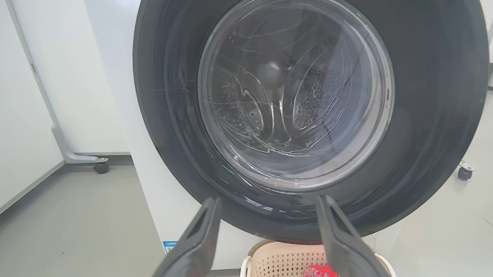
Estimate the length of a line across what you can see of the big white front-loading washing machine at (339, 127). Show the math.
Real size ≈ 52.3 cm
Edge pixels: (124, 127), (476, 127)
Apparent size = 476 - 124 = 352 px
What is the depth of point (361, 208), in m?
0.40
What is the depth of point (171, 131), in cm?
40.5
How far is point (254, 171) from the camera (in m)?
0.47
